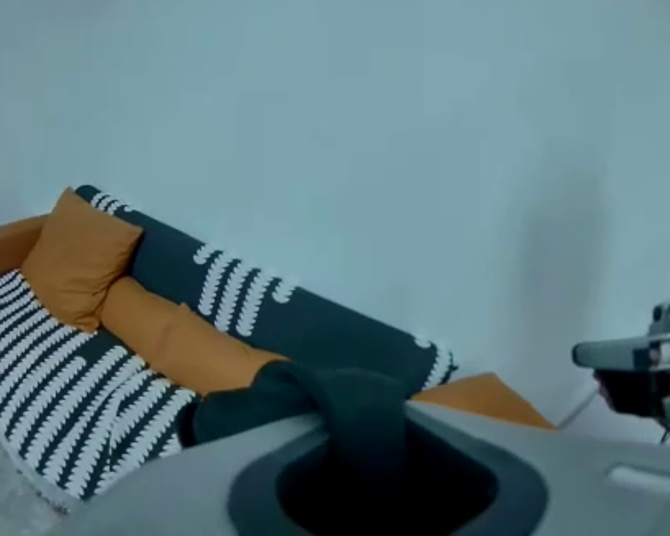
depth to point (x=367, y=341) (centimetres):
61.7
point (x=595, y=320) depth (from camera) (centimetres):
47.0
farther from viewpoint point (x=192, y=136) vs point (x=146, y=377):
point (x=192, y=136)
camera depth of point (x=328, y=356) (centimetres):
62.0
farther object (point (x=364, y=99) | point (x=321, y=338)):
point (x=321, y=338)
